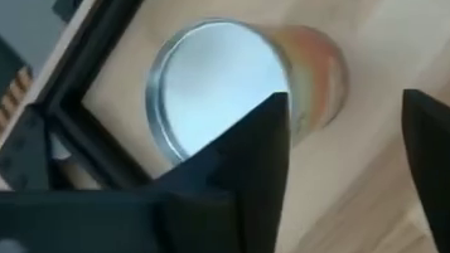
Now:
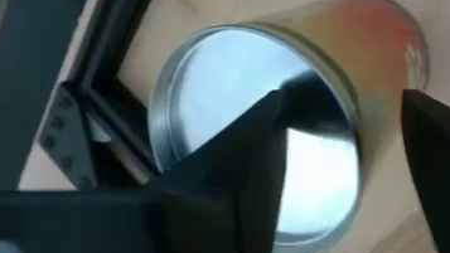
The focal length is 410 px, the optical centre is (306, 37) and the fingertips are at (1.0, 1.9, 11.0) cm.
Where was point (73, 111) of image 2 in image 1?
[37, 130]
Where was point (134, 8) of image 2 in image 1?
[106, 42]
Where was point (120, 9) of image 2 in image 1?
[94, 42]
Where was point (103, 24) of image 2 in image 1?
[77, 55]
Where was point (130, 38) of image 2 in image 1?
[98, 69]
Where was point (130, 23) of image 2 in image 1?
[101, 55]
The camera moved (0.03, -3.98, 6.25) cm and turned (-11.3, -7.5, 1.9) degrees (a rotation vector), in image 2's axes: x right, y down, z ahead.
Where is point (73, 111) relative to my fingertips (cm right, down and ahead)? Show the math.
Same point in image 1: (37, 130)
Lens distortion: small
Corrected for the turn = (37, 130) rotated by (11.3, 7.5, -1.9) degrees = (115, 51)
Shift in y = 51 - 111 = -60 px
Pixels from centre = 51 - 37 = 14 px
Depth = (focal length * move down - pixels from centre * move ahead) / shift = (410 * (-3.98) - 14 * 6.25) / (-60) = (-1631.8 - 87.5) / (-60) = -1719.3 / (-60) = 28.7 cm
Right of the camera ≈ -16.5 cm
Down from the camera ≈ 5.2 cm
Offset = (right, down, depth) - fingertips = (-16.5, 5.2, 28.7) - (1.0, 1.9, 11.0) = (-17.5, 3.3, 17.7) cm
If I closed now, would that point be between the fingertips? no
